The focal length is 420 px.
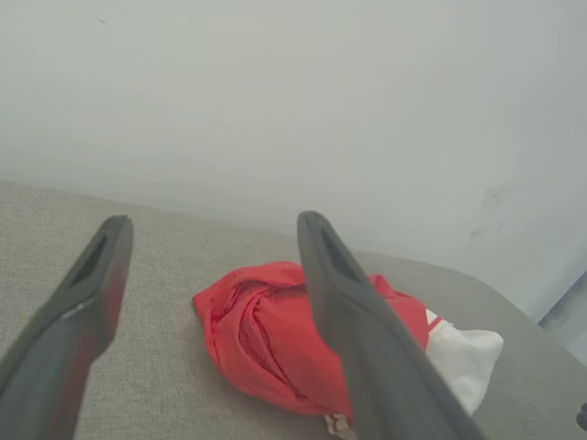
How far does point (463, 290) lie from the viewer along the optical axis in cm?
62.4

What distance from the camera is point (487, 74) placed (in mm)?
750

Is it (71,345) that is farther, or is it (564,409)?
(564,409)

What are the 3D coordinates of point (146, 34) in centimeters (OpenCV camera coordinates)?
(-18.6, -23.6, 49.5)

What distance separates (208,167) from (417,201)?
1.418 feet

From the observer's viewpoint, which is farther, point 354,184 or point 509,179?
point 509,179

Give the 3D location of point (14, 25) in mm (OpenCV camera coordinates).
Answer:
(-325, -229, 429)

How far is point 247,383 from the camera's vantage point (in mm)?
258

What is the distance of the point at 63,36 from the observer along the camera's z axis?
45.7cm

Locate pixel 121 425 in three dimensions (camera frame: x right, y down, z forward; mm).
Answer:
(-97, 117, 227)

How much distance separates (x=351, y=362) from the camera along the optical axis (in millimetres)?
77

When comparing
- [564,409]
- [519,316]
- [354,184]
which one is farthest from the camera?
[354,184]

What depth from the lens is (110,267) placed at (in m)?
0.081

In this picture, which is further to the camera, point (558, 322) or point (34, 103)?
point (558, 322)

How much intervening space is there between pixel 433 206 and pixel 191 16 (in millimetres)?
597

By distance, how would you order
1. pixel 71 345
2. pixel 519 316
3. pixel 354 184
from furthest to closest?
pixel 354 184 → pixel 519 316 → pixel 71 345

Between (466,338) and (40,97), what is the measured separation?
53.3 cm

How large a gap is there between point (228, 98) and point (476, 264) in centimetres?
74.6

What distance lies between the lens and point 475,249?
39.66 inches

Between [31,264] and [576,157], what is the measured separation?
1074 mm

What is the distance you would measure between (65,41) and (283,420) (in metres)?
0.478

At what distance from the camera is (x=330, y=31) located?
1.945 feet

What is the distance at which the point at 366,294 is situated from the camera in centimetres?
8.1
